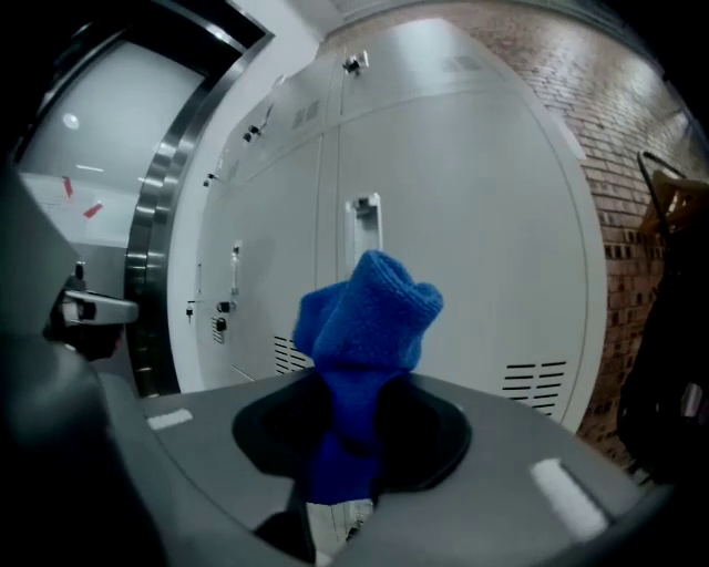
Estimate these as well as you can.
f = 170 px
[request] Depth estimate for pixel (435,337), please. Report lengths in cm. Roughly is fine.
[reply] 14 cm
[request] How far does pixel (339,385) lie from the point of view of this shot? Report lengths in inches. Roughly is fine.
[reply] 3 in
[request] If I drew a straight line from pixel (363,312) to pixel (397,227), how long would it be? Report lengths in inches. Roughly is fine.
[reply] 5 in
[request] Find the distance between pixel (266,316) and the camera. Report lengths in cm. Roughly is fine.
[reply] 25 cm
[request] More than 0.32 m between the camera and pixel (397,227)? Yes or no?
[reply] No
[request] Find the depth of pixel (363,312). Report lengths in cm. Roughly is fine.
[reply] 7 cm
